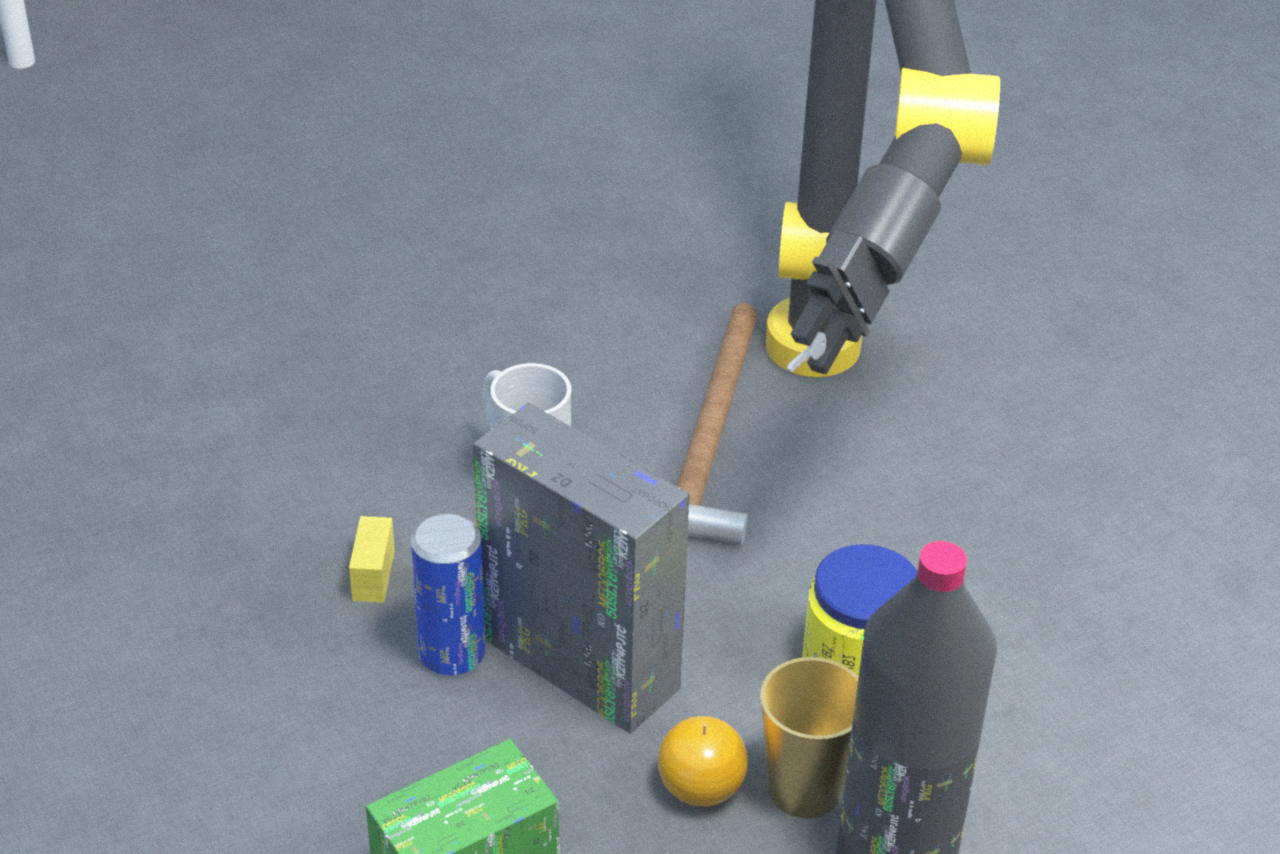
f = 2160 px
The picture puts the surface at (452, 447) at a depth of 1.91 metres.
The camera sees the hammer at (712, 433) at a depth of 1.90 metres.
Of the bottle at (918, 714) and the surface at (309, 444), the one nearer the lens is the bottle at (918, 714).
